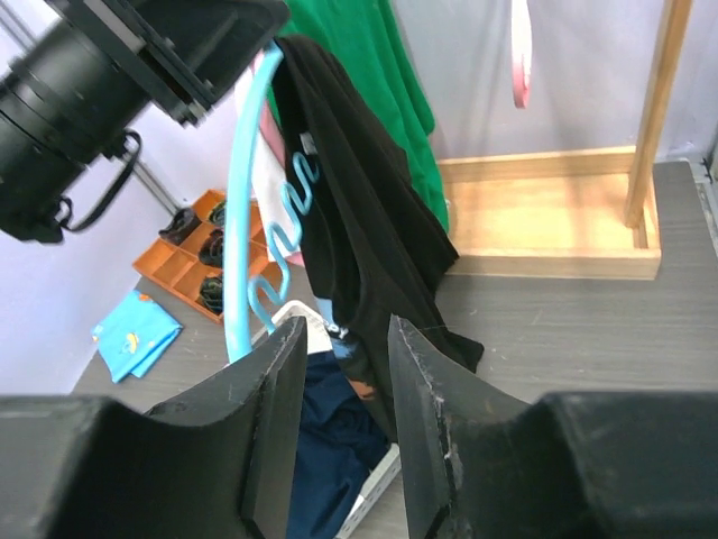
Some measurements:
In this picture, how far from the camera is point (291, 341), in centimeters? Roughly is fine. Its depth is about 12 cm.
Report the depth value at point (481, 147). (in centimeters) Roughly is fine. The depth is 84 cm.
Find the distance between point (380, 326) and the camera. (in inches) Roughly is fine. The camera is 16 in from point (380, 326).
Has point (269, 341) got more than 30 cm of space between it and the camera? no
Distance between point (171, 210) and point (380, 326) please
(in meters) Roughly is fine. That's roughly 0.96 m.
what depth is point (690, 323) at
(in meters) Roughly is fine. 0.57 m.
